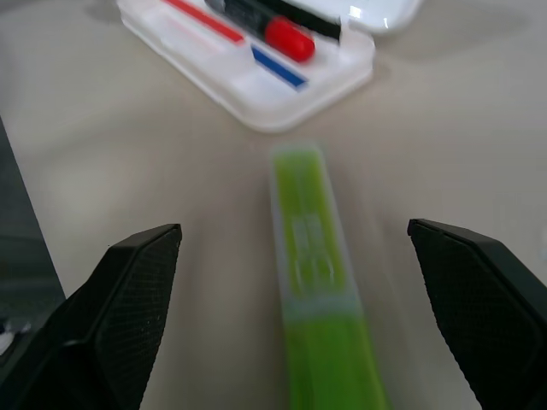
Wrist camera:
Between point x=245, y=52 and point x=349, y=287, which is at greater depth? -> point x=245, y=52
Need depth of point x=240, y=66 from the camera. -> 19.6 cm
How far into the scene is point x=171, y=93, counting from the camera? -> 19.7 cm
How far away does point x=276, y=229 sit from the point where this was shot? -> 12.0 cm
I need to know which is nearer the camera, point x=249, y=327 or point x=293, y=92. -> point x=249, y=327
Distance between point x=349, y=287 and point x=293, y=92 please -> 11.4 cm
